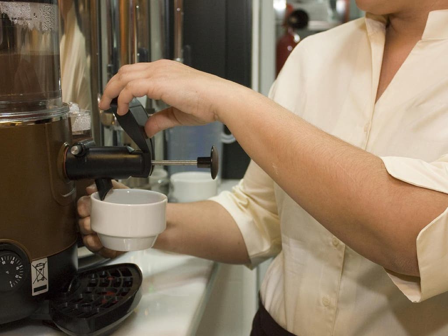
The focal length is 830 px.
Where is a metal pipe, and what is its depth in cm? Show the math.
Pixel: (174, 162)
Opposite edges: (151, 162), (197, 162)
Span in the image = 197 - 151 = 46 px
True span ~ 5.3 cm
Depth = focal length * true span / span in the image = 830 * 5.3 / 46 = 95.6 cm
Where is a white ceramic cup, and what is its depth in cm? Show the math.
Pixel: (129, 218)
Opposite edges: (90, 222), (166, 215)
Span in the image = sqrt((166 - 90)**2 + (222 - 215)**2) = 76 px
True span ~ 8.5 cm
Depth = focal length * true span / span in the image = 830 * 8.5 / 76 = 92.8 cm
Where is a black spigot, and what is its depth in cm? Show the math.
Pixel: (124, 155)
Opposite edges: (63, 160), (214, 147)
Span in the image = sqrt((214 - 63)**2 + (160 - 147)**2) = 152 px
True span ~ 17.1 cm
Depth = focal length * true span / span in the image = 830 * 17.1 / 152 = 93.4 cm
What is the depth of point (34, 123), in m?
0.882
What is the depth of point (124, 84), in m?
0.951
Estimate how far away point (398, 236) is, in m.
0.864
